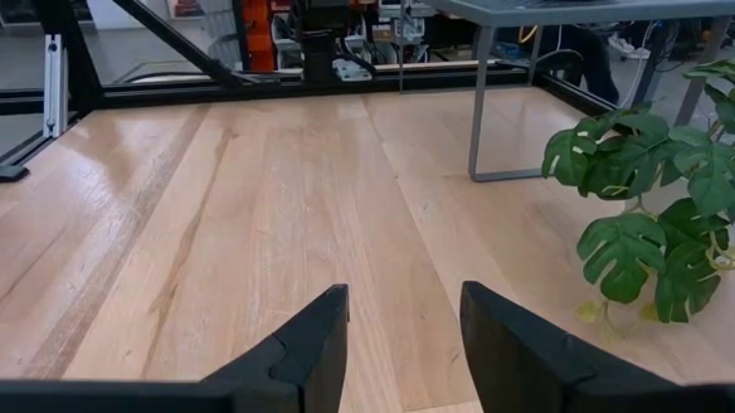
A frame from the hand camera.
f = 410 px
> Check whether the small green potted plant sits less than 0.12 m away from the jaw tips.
Nope
